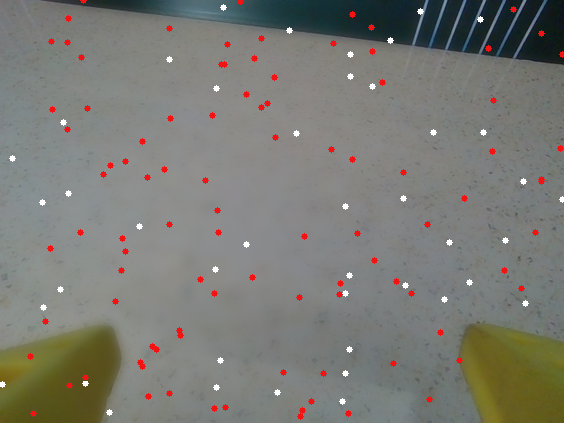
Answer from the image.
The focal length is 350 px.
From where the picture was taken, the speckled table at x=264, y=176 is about 0.248 meters away.
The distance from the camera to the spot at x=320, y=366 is 0.166 meters.
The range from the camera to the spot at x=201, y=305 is 0.184 meters.
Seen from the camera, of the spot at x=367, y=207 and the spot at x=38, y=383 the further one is the spot at x=367, y=207.
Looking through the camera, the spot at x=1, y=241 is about 0.205 meters away.
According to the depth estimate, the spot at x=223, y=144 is 0.268 meters from the camera.
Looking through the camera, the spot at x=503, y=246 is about 0.215 meters away.
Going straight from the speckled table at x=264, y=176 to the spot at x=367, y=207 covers 0.075 meters.
